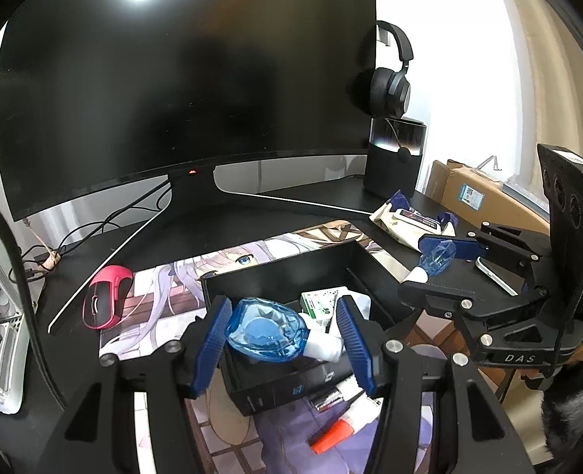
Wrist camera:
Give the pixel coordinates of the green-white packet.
[320, 304]
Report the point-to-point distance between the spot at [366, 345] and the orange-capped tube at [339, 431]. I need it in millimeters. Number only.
129
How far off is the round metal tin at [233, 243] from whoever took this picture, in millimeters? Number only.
Not in view.
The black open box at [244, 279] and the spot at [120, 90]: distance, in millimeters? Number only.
263
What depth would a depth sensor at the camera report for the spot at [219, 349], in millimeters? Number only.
90
